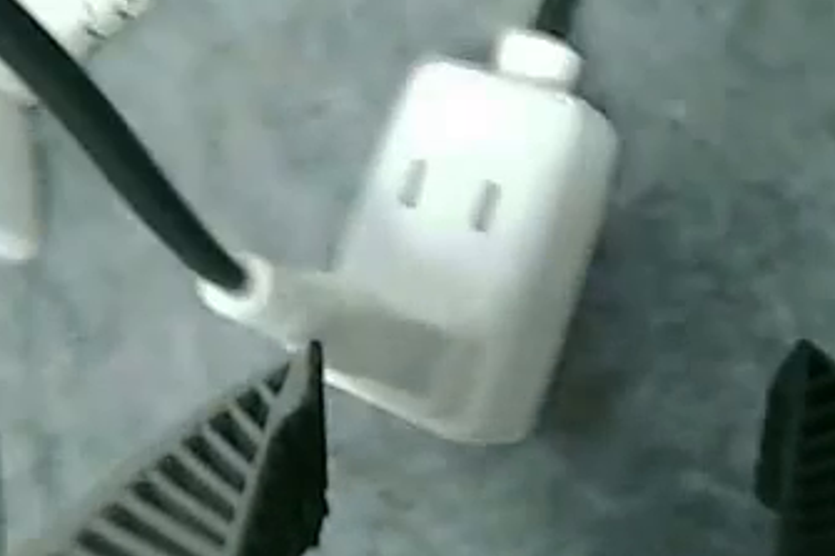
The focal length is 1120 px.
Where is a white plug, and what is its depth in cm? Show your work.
Pixel: (437, 315)
Endpoints: (346, 389), (565, 46)
Span in pixels = sqrt((565 - 346)^2 + (389 - 46)^2) = 407 px
Actual span ≈ 5.7 cm
Distance = focal length * actual span / span in pixels = 1120 * 5.7 / 407 = 15.7 cm
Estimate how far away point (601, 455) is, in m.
0.157
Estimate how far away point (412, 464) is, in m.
0.172
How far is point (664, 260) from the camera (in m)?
0.158
